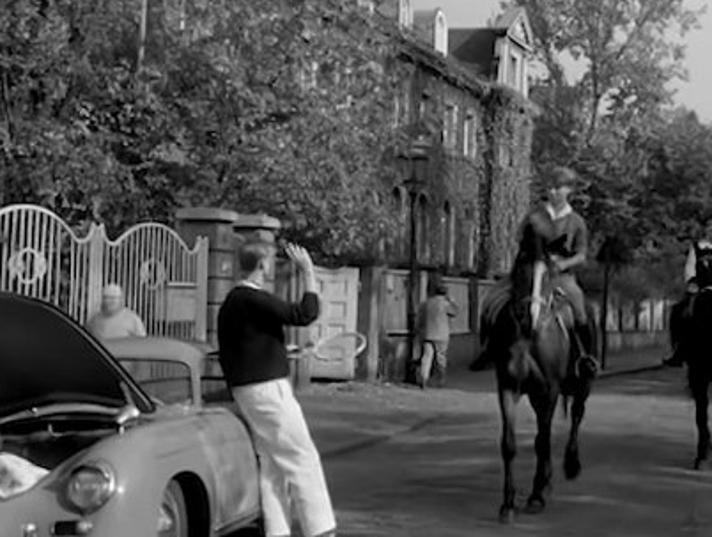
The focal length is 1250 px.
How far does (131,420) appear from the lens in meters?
7.27

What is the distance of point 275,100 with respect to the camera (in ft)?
65.4

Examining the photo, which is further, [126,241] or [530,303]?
[126,241]

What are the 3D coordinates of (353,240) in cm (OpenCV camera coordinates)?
(-4, -49, 2146)

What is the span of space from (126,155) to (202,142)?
1296mm

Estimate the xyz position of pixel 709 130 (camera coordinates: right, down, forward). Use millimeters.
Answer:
(12234, -4778, 42715)

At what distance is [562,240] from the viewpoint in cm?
1036

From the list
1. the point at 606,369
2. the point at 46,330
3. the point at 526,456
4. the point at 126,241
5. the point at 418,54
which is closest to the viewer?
the point at 46,330

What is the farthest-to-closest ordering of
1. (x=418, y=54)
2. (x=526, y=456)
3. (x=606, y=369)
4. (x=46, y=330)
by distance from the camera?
1. (x=418, y=54)
2. (x=606, y=369)
3. (x=526, y=456)
4. (x=46, y=330)

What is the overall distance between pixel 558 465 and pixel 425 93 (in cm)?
3057

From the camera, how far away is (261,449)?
7876mm

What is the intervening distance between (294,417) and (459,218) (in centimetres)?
3616

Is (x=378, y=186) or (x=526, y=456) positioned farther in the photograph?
(x=378, y=186)

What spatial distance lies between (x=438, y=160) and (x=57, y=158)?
2117 cm

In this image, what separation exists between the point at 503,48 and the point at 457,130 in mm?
6540

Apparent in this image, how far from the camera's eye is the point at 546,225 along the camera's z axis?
32.9ft

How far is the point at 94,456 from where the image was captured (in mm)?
6434

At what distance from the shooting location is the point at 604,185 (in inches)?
1279

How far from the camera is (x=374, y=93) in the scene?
21.2 metres

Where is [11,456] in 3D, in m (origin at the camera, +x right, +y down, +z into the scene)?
(-1.85, 1.01, 6.82)

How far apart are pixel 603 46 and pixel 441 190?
44.8ft

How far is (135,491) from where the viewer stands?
6.44 metres

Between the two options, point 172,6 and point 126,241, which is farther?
point 172,6
